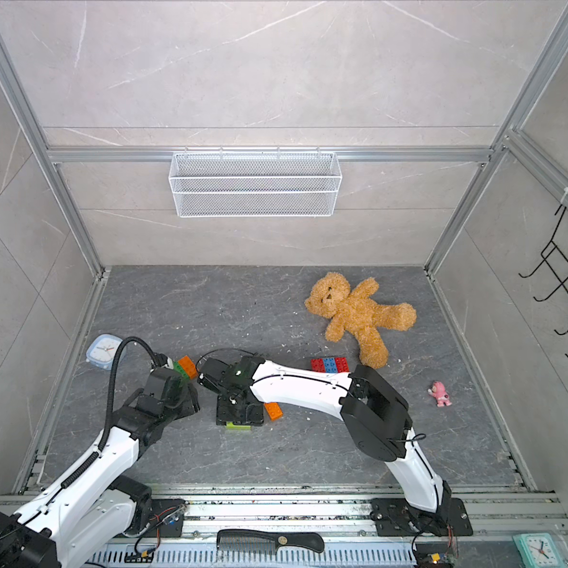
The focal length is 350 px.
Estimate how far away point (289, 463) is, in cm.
82.8
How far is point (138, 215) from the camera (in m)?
1.101
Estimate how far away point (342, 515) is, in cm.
76.4
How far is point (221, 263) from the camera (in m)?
1.245
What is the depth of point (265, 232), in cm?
115.2
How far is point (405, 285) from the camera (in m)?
1.193
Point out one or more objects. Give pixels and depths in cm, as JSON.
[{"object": "white wire mesh basket", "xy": [302, 188], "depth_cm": 90.0}, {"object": "pink small toy", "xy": [437, 389], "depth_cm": 91.6}, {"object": "black comb", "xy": [228, 538], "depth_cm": 72.7}]
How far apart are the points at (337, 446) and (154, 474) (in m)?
0.438
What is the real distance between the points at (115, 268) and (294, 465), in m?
0.868
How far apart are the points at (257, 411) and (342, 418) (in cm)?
32.4
